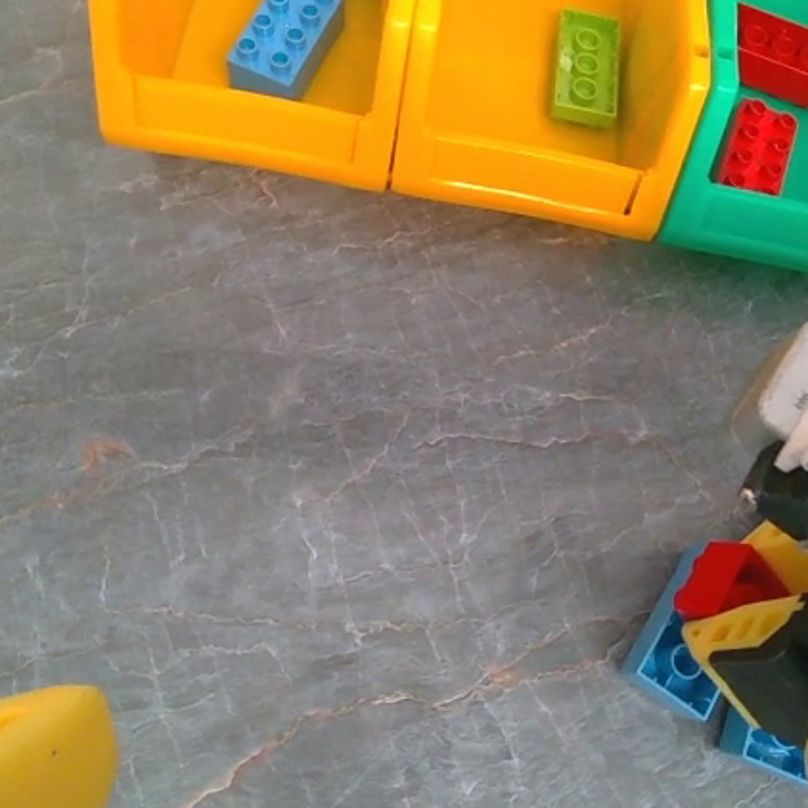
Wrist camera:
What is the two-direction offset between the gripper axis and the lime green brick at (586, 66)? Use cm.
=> right by 6.3 cm, then up by 7.9 cm
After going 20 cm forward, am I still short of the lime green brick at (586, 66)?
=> yep
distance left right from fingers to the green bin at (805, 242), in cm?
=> right by 15.4 cm
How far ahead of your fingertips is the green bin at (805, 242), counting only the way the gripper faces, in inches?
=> approximately 10.9 in
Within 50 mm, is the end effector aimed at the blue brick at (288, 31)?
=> nope
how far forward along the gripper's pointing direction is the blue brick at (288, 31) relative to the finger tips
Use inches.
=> approximately 12.6 in
